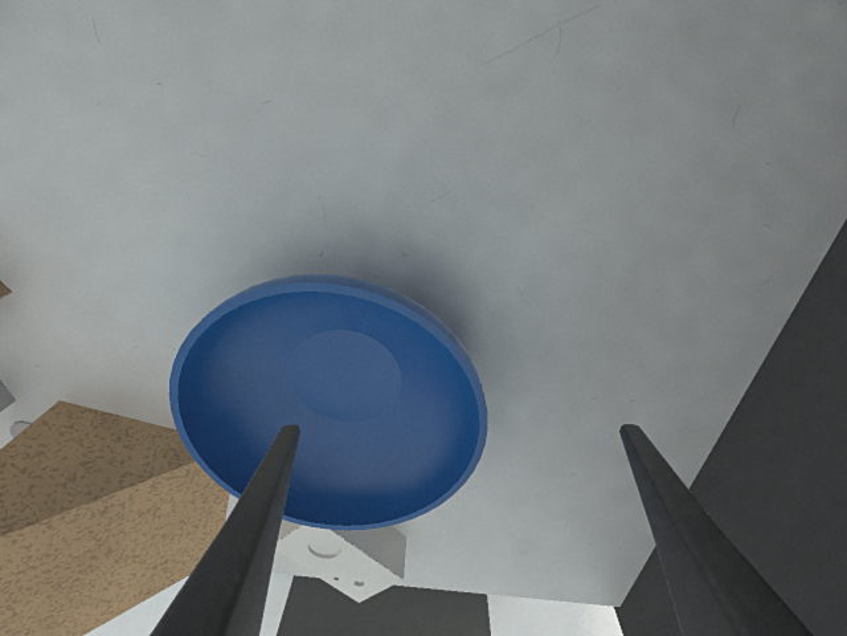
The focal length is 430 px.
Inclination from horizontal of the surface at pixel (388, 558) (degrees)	89°
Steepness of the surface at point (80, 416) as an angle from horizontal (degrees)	90°
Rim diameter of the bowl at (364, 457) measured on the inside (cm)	17.5 centimeters
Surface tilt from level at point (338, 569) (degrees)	0°
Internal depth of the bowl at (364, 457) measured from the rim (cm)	4.8 centimeters
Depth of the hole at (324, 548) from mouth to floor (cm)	0.3 centimeters
